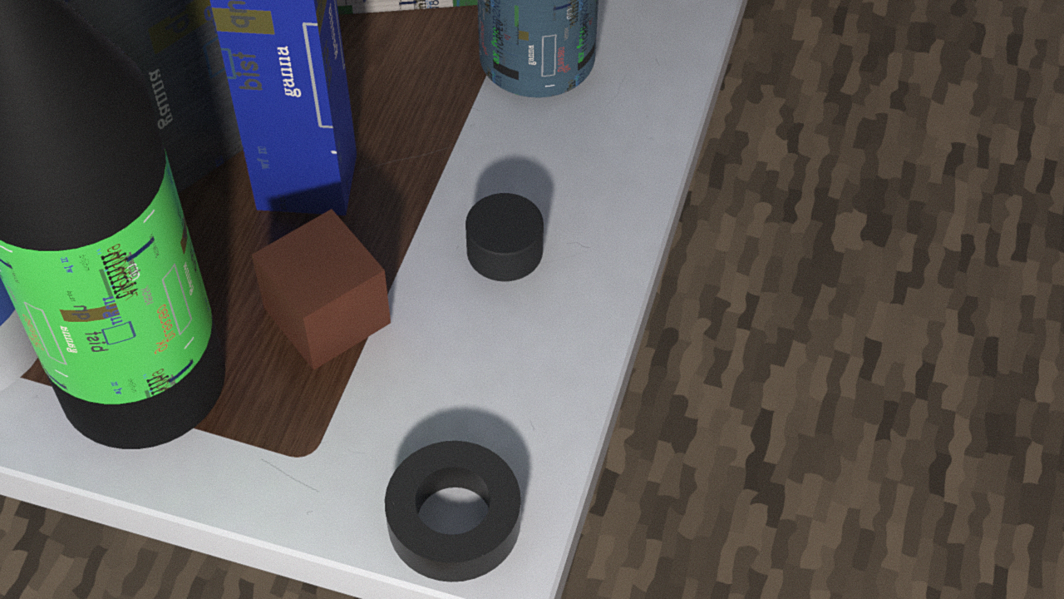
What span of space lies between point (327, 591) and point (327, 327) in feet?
2.635

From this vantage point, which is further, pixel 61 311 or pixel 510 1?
pixel 510 1

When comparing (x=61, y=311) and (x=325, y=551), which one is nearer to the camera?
(x=61, y=311)

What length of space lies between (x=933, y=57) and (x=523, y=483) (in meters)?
1.290

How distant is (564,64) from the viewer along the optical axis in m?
0.808

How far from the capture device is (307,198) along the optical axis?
0.778 meters

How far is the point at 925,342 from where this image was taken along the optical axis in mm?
1632

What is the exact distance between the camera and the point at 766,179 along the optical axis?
175.1 centimetres

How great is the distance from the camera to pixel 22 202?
56.6 centimetres

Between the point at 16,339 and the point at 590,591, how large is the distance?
33.40 inches

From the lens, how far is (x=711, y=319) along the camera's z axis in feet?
5.404

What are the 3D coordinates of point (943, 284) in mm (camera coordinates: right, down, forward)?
(429, -15, 1673)

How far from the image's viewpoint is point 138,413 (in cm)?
69.0

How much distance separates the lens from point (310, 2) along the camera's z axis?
2.188 ft

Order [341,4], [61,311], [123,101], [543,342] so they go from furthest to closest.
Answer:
1. [341,4]
2. [543,342]
3. [61,311]
4. [123,101]

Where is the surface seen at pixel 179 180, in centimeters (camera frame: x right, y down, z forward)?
(-17.3, -5.9, 78.8)

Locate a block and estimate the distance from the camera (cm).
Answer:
(322, 289), 71.1 cm

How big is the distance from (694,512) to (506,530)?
34.36 inches
